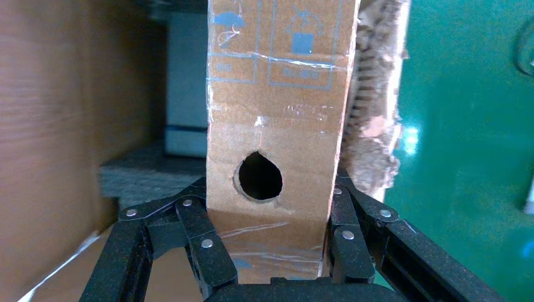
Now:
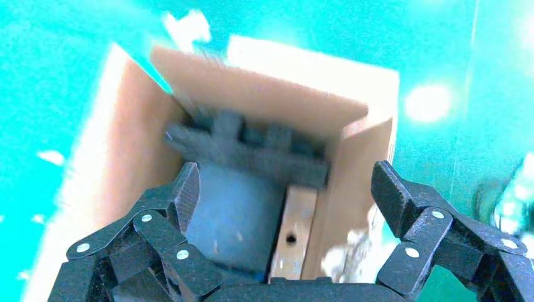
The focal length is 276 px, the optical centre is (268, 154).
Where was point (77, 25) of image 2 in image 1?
out of view
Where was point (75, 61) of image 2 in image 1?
out of view
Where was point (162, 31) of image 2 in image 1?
out of view
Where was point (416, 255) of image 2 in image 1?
on the gripper
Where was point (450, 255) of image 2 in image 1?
on the gripper
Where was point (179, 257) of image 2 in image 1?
on the gripper
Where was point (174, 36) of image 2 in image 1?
out of view
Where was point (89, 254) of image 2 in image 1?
on the gripper
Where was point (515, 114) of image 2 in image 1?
out of view
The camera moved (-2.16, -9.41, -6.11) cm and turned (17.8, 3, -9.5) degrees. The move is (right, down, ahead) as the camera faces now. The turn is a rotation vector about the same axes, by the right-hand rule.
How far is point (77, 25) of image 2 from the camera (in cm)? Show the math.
Same point in image 1: out of view, so can't triangulate
Estimated depth ≈ 45.8 cm
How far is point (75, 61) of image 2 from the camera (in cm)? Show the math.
Same point in image 1: out of view, so can't triangulate
Estimated depth ≈ 45.6 cm
